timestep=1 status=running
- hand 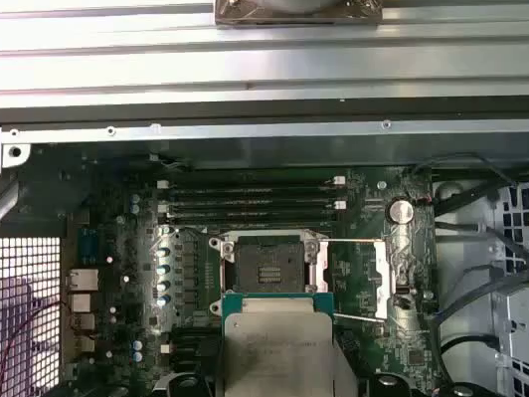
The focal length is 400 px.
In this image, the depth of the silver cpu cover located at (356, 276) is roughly 34 centimeters.
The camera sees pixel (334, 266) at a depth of 34 centimeters.
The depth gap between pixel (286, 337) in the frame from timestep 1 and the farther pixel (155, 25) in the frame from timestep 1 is 22 centimeters.
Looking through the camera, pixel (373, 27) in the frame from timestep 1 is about 38 centimeters away.
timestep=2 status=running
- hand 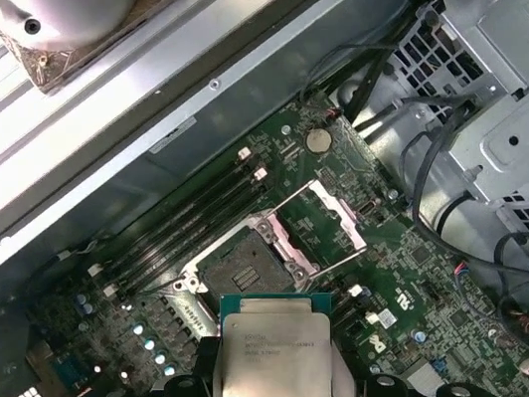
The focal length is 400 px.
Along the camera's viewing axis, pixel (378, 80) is 34 centimeters out.
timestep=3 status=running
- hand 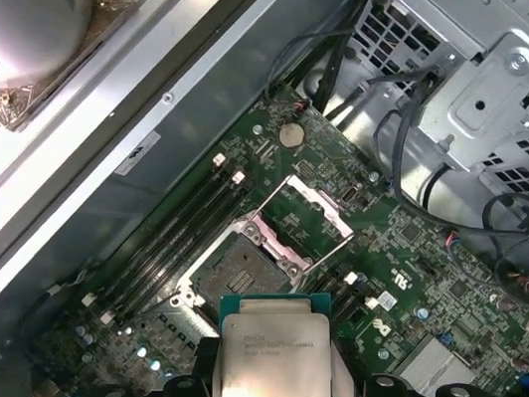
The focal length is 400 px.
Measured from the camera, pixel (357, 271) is 32 centimeters away.
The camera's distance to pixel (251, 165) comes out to 32 centimeters.
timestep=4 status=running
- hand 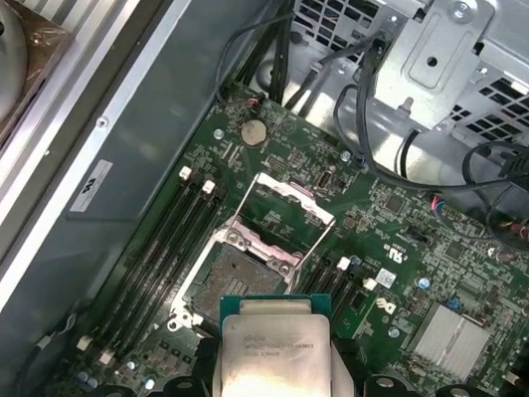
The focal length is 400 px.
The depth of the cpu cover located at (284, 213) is 31 centimeters.
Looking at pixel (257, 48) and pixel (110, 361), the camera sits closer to pixel (110, 361).
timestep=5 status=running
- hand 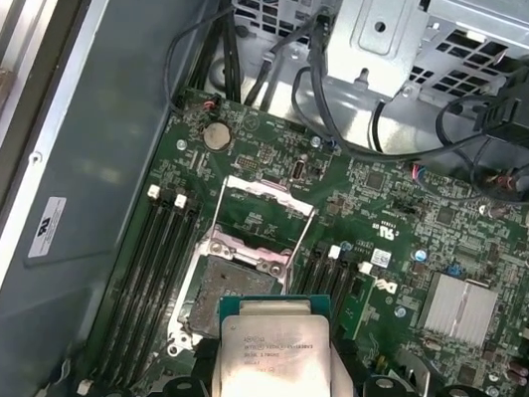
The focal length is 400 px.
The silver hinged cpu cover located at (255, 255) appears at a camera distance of 29 centimeters.
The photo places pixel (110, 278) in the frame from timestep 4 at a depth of 30 centimeters.
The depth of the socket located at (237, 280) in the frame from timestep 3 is 31 centimeters.
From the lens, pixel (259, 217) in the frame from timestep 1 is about 34 centimeters away.
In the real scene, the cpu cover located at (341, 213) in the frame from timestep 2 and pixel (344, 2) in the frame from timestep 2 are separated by 17 centimeters, point to point.
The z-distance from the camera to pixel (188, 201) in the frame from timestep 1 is 34 centimeters.
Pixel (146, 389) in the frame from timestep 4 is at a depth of 30 centimeters.
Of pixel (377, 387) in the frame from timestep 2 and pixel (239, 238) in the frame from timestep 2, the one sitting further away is pixel (239, 238) in the frame from timestep 2.
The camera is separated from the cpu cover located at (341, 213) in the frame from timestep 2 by 32 centimeters.
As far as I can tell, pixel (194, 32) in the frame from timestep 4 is 20 centimeters from the camera.
